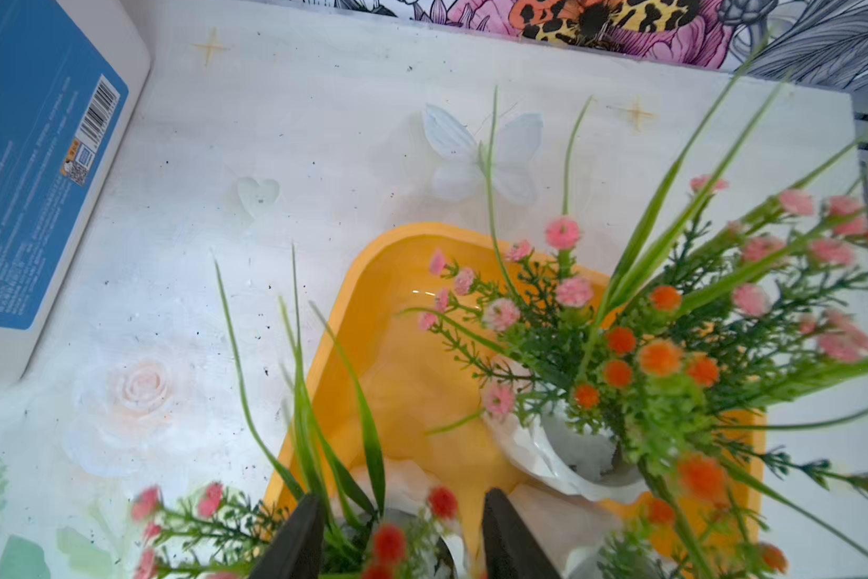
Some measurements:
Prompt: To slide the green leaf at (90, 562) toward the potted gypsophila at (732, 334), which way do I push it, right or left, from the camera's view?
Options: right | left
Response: right

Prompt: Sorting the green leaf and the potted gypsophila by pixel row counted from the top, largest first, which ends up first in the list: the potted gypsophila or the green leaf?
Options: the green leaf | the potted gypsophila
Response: the green leaf

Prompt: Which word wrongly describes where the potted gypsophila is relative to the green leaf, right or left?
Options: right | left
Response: left

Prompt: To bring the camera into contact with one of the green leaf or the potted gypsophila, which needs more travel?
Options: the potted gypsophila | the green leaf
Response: the green leaf

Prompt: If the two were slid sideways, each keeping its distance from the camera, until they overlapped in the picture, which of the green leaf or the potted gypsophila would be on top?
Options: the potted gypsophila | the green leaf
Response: the potted gypsophila

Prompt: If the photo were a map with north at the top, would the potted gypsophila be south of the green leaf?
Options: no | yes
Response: no

